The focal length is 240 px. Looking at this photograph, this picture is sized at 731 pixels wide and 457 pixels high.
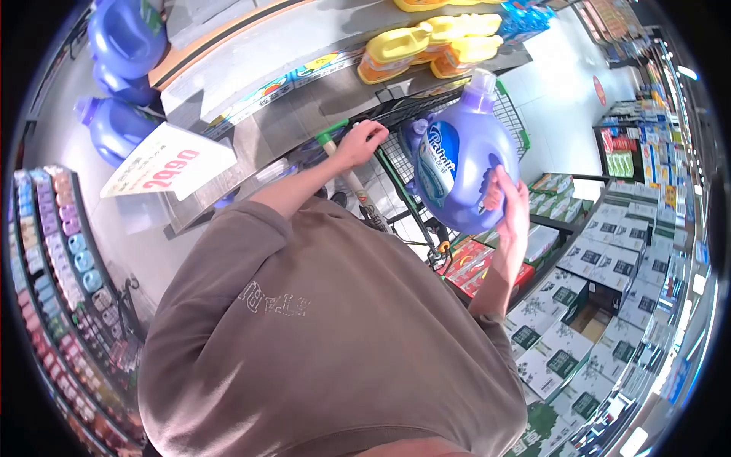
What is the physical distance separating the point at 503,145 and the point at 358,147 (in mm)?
277

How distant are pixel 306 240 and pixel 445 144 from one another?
11.08 inches

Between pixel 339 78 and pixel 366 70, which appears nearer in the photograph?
pixel 366 70

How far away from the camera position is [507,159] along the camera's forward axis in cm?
29.2

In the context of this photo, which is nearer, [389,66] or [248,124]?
[389,66]

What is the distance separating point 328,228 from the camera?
16.20 inches

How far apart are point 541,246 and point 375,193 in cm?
107.0

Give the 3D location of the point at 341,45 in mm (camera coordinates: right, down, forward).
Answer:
(-58, -395, 400)

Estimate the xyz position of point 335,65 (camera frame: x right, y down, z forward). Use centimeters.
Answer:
(-8.7, -42.4, 51.3)

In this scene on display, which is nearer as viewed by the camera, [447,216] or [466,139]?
[466,139]

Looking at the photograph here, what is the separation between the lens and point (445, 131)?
1.194 ft

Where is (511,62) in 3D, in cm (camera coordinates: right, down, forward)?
(60.0, -68.3, 66.5)

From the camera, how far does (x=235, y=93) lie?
346 mm

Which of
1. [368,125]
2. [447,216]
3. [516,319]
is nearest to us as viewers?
[447,216]

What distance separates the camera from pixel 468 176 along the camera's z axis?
360 mm

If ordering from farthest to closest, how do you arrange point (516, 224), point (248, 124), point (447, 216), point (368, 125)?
point (248, 124)
point (368, 125)
point (447, 216)
point (516, 224)

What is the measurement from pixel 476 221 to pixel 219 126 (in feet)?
2.043

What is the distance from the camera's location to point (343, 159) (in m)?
0.445

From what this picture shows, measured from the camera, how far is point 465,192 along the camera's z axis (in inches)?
15.04

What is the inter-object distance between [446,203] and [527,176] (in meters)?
1.716

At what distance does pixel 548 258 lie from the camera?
1.024 meters

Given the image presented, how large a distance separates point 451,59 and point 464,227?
18.00 inches

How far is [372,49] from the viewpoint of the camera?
1.330 feet
